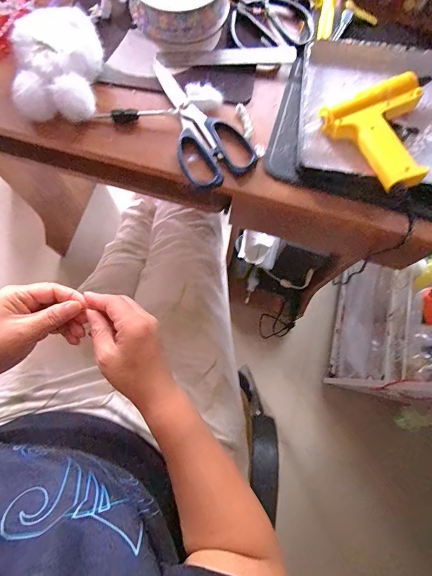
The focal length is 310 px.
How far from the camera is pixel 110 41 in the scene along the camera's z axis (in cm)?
38.3

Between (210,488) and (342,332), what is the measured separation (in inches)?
29.49

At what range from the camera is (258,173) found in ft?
1.149

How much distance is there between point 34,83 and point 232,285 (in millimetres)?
707

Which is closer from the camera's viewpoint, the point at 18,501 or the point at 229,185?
the point at 18,501

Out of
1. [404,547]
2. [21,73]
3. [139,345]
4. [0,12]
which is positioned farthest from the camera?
[404,547]

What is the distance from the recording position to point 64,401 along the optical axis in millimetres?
418

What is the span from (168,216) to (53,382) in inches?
12.08

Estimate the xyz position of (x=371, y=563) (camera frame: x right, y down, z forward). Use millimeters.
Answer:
(498, 881, 999)

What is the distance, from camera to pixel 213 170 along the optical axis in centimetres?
34.5

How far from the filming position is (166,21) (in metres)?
0.362

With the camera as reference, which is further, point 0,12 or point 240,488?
point 0,12

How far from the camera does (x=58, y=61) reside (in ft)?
1.071

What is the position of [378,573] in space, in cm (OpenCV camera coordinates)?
(50.3, 88.3, 96.8)

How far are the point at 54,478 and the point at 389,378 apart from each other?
0.631m

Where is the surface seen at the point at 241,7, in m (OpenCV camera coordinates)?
(0.032, -0.359, 0.399)

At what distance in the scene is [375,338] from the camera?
784 millimetres

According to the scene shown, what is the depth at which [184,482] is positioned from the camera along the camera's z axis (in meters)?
0.287

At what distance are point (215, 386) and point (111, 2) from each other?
518 mm

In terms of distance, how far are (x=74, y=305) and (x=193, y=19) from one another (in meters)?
0.358

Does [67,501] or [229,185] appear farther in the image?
[229,185]

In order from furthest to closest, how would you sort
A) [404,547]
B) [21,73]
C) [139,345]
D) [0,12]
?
[404,547], [0,12], [21,73], [139,345]

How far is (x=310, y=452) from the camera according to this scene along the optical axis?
3.328ft
